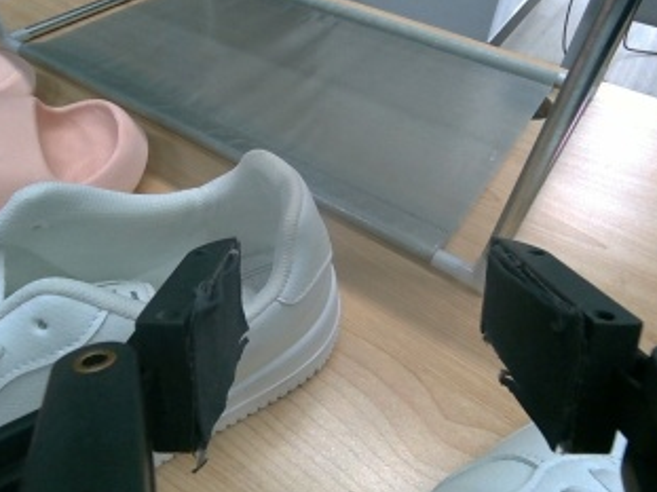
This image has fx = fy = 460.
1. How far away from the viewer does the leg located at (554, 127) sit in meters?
0.18 m
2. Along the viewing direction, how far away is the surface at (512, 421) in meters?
0.22 m
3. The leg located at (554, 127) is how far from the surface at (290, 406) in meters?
0.17 m
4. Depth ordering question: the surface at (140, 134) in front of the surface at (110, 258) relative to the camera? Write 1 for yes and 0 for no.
0
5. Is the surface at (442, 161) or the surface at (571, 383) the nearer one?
the surface at (571, 383)
